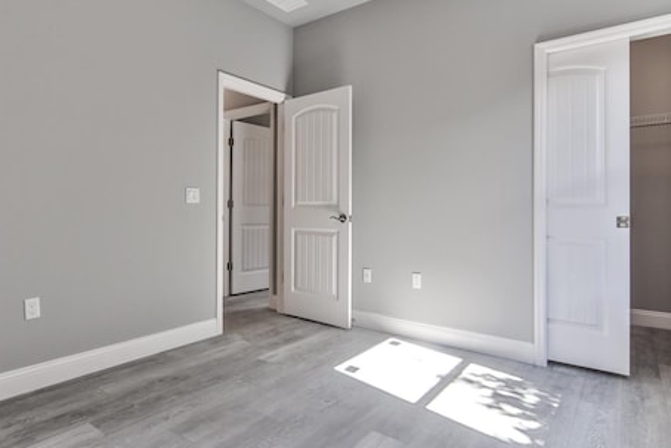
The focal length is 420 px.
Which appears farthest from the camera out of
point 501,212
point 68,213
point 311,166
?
point 311,166

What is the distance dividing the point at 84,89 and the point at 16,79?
372 millimetres

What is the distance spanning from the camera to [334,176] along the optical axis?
3.67m

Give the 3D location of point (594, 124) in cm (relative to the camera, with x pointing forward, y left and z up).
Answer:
(274, -162, 63)

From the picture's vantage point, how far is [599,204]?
2.76m

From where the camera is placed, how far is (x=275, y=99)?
396cm

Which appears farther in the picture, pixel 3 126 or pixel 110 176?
pixel 110 176

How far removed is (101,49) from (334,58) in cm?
203

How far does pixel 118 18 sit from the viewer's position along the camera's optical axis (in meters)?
2.64

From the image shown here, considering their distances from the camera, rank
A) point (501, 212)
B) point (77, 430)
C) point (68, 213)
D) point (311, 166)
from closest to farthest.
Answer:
point (77, 430), point (68, 213), point (501, 212), point (311, 166)

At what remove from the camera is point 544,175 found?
287 centimetres

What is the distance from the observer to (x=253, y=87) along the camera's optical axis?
12.1 feet

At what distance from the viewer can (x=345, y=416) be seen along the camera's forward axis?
2.15 metres

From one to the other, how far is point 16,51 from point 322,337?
2.80 metres

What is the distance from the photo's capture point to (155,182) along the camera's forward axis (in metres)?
2.92

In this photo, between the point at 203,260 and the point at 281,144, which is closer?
the point at 203,260

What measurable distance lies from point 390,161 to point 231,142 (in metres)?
2.27

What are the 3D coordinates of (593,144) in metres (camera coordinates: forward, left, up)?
(2.76, -1.61, 0.51)

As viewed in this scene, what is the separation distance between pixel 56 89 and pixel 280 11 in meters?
2.13

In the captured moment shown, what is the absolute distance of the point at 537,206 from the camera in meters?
2.90

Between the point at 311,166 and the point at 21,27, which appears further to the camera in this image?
the point at 311,166

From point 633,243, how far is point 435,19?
2720 millimetres

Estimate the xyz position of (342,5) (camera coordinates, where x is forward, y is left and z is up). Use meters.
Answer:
(3.66, -0.05, 1.95)
